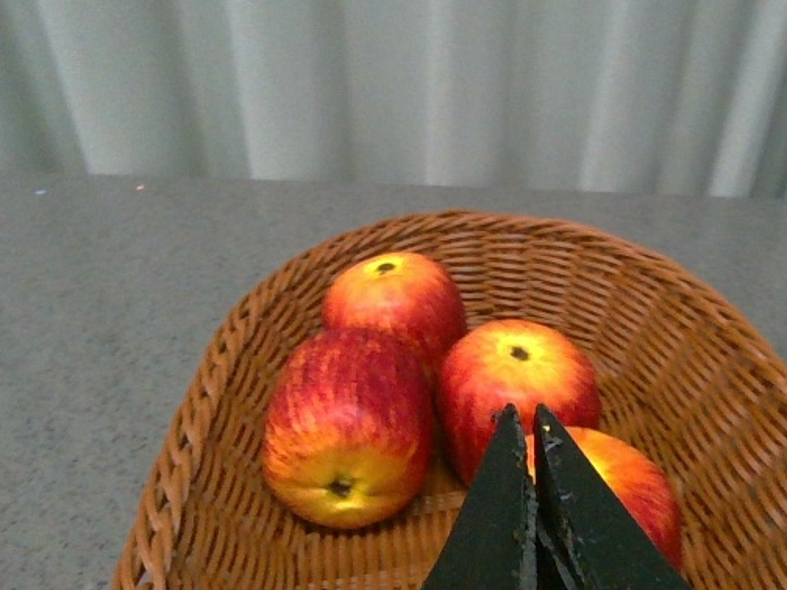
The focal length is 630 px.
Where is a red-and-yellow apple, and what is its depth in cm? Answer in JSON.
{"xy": [348, 431], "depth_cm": 21.4}
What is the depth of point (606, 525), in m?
0.071
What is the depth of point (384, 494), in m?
0.227
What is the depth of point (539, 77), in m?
0.539
